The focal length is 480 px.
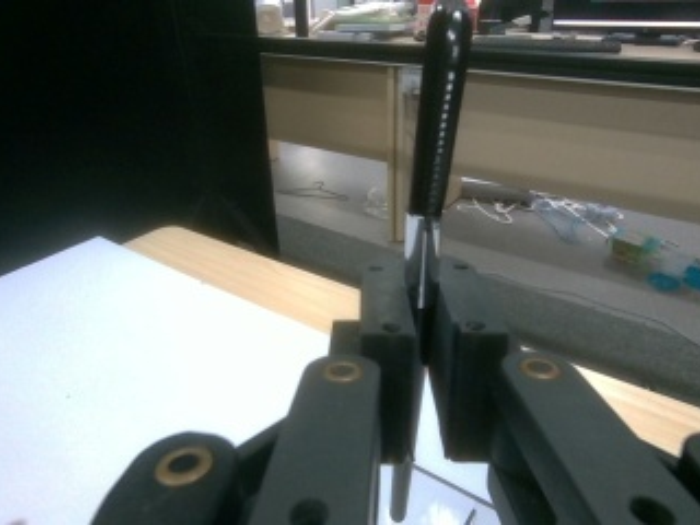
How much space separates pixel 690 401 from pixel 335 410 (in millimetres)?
1447

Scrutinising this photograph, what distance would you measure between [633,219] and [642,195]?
710mm

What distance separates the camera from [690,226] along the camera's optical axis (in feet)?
6.187

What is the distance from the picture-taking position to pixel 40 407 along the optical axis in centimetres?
35.4

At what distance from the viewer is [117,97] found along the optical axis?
3.642 feet

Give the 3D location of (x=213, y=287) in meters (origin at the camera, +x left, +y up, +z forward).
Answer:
(0.137, -0.025, 0.485)

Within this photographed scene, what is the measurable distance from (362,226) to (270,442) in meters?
1.936

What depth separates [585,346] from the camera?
4.432ft

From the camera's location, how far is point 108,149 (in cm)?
111.1

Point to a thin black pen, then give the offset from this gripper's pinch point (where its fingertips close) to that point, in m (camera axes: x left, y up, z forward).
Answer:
[438,121], offset (-0.002, 0.033, -0.029)

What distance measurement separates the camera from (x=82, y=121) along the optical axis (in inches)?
40.96

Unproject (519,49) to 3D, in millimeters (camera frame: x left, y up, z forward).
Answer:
(-333, 418, 914)

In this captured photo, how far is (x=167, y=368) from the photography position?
385 millimetres

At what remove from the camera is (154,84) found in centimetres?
119.8

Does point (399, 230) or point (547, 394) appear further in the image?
point (399, 230)

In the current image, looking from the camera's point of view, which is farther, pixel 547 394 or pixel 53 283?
pixel 53 283

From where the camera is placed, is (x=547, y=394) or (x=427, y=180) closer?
(x=547, y=394)
